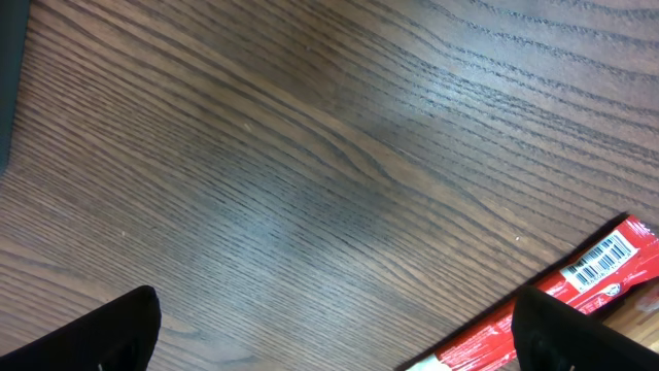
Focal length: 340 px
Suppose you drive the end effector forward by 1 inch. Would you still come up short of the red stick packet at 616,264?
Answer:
yes
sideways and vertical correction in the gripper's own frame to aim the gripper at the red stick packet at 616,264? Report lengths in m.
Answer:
0.144 metres right, 0.036 metres down
